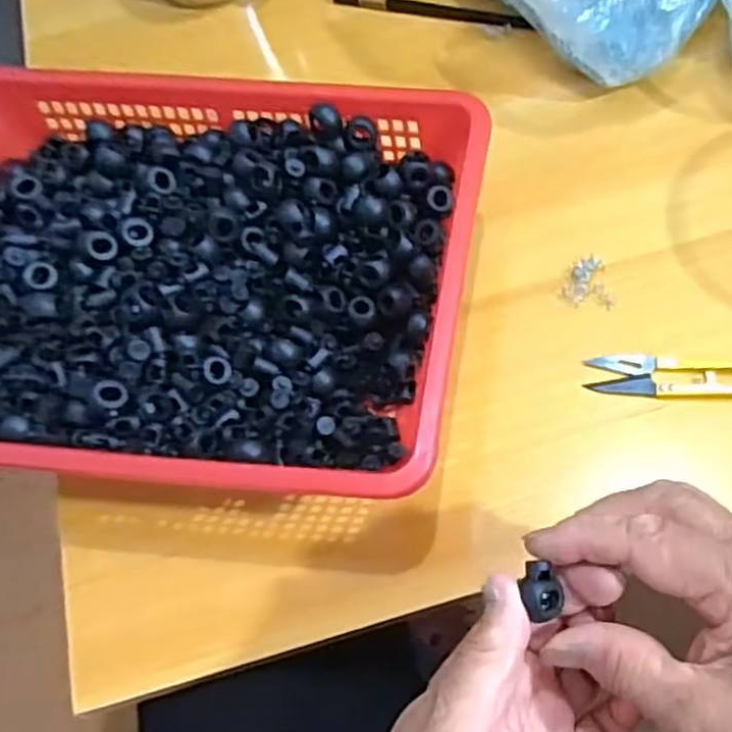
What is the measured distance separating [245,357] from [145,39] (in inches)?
12.96

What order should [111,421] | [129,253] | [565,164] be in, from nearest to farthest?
[111,421]
[129,253]
[565,164]

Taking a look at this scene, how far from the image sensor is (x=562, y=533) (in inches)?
10.13

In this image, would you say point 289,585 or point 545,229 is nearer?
point 289,585

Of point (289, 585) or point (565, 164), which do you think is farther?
point (565, 164)

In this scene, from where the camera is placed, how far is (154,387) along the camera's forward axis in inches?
15.51

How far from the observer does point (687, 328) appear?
1.313 feet

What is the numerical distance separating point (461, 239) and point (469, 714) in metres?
0.227

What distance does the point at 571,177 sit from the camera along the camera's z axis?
0.471 metres

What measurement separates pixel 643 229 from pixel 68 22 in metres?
0.438

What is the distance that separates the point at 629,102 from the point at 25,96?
1.168ft

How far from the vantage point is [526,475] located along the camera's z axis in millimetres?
391

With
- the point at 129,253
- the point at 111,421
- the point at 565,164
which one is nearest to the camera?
the point at 111,421

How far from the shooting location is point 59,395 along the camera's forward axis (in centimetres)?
40.1

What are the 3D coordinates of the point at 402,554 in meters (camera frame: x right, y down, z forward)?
(0.022, 0.098, 0.388)

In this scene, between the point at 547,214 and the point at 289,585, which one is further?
the point at 547,214

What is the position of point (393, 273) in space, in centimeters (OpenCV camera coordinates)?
(1.9, -4.5, 41.1)

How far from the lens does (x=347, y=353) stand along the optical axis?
42.2cm

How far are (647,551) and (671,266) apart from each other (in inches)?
9.41

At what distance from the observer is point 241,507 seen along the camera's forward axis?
422 millimetres

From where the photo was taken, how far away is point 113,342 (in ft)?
1.331

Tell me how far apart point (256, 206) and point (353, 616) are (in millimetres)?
215

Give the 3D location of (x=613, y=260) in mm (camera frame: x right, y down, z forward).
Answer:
(148, -61, 436)
